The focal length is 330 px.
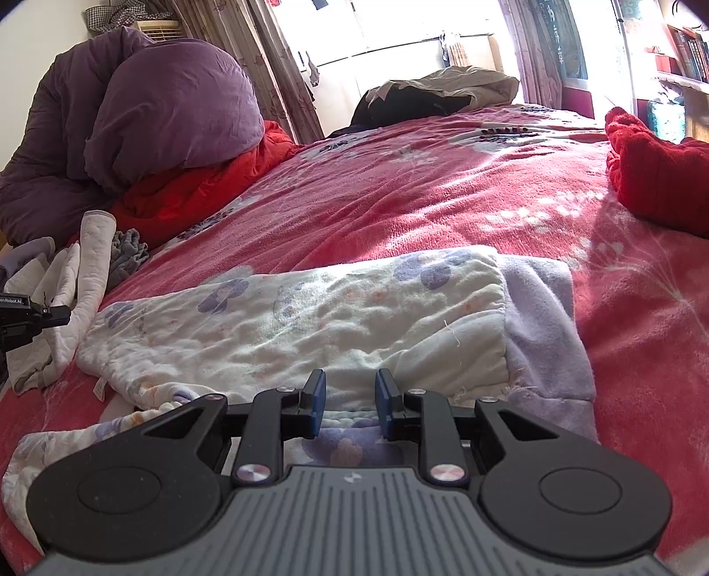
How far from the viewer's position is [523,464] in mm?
54

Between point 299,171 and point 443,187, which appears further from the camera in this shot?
point 299,171

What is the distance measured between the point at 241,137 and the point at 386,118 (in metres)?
0.447

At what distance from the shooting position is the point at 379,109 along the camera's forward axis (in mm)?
885

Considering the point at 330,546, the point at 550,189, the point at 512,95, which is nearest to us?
the point at 330,546

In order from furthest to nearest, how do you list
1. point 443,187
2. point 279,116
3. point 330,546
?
point 279,116 > point 443,187 > point 330,546

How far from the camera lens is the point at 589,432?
104 mm

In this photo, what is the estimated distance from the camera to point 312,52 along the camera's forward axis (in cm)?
262.9

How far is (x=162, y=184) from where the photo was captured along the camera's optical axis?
0.598 meters

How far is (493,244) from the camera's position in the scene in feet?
0.780

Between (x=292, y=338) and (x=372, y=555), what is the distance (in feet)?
0.566

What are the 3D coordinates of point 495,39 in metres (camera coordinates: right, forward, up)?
(1.451, 2.280, 2.598)

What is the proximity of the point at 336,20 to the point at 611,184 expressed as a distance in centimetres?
350.9

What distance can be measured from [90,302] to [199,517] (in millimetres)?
503

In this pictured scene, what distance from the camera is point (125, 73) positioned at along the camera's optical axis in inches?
18.28

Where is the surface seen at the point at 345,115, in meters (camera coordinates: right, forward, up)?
(-0.048, 3.037, 1.900)

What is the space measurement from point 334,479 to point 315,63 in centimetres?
354.5

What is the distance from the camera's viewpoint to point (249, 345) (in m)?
0.216

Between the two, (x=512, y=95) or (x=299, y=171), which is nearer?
(x=299, y=171)

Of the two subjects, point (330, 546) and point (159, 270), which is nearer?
point (330, 546)

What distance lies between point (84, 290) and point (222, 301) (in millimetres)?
328

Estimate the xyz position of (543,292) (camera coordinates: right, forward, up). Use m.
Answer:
(0.109, 0.163, 0.004)

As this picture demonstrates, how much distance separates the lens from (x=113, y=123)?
1.545ft
